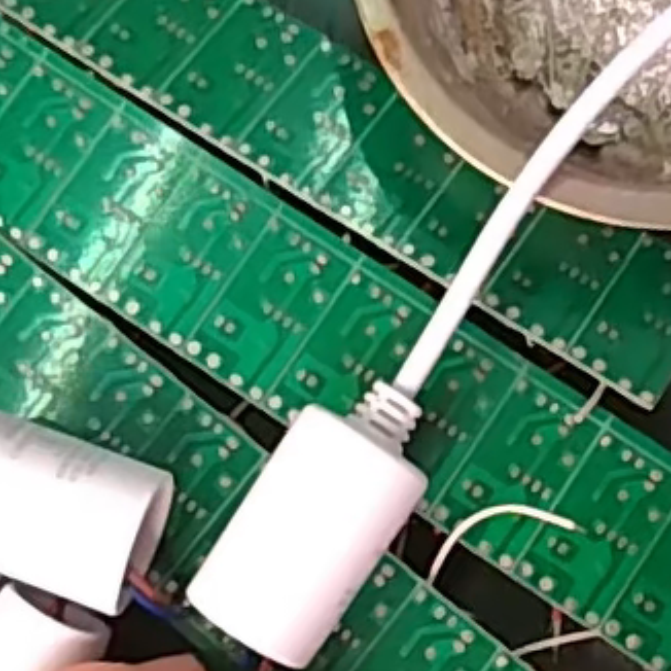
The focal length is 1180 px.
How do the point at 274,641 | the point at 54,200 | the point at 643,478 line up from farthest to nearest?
the point at 54,200 > the point at 643,478 > the point at 274,641

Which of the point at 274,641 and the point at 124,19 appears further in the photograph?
the point at 124,19

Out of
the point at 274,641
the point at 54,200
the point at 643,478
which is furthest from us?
the point at 54,200

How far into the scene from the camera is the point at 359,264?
24.8 centimetres

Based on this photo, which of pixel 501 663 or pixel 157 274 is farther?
pixel 157 274

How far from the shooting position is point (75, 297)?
25.4cm

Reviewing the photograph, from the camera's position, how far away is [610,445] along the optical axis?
9.29 inches

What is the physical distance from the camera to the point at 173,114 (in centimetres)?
25.8

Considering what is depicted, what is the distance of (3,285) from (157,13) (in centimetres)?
6.8

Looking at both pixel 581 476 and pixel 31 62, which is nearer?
pixel 581 476

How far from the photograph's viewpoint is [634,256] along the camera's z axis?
24.5 cm

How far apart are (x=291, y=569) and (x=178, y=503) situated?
39 millimetres

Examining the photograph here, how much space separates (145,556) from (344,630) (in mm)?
43

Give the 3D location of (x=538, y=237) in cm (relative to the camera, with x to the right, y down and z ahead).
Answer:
(4.3, -2.1, 24.9)

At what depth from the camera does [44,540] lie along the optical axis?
22.2 cm

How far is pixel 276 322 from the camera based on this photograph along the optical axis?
0.25 m

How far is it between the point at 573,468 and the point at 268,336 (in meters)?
0.07

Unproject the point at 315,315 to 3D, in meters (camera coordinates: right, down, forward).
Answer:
(-0.004, -0.004, 0.248)

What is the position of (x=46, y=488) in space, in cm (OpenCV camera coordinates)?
(-5.2, 2.8, 21.9)

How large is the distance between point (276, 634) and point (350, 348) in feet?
0.21

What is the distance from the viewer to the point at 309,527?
21.5 cm

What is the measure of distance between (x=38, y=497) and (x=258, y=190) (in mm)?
79

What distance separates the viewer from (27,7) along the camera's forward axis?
267 mm
